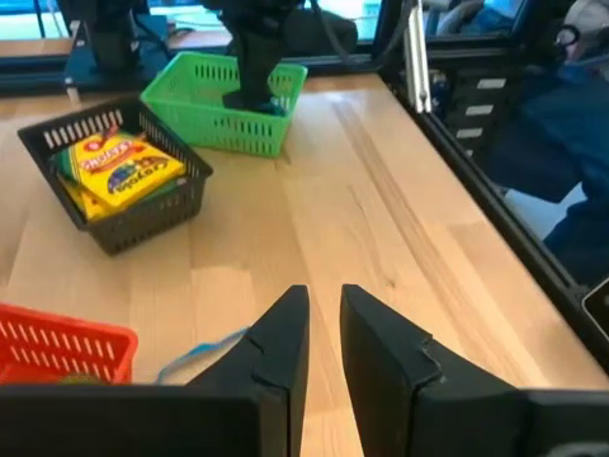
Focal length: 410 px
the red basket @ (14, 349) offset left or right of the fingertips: 184 millimeters left
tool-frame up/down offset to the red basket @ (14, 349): 104 millimeters down
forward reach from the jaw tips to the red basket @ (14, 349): 123 millimeters
